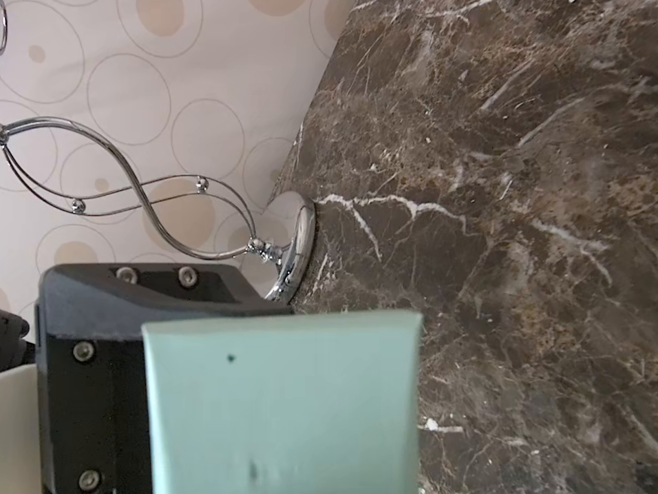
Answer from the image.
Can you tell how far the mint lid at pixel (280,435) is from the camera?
3.0 in
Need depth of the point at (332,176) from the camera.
20.3 in
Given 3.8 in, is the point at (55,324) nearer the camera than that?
no
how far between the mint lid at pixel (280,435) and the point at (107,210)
25.0 in
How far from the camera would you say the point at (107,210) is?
24.8 in
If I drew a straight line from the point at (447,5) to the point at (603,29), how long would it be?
7.0 in
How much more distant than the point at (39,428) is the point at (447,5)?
11.8 in
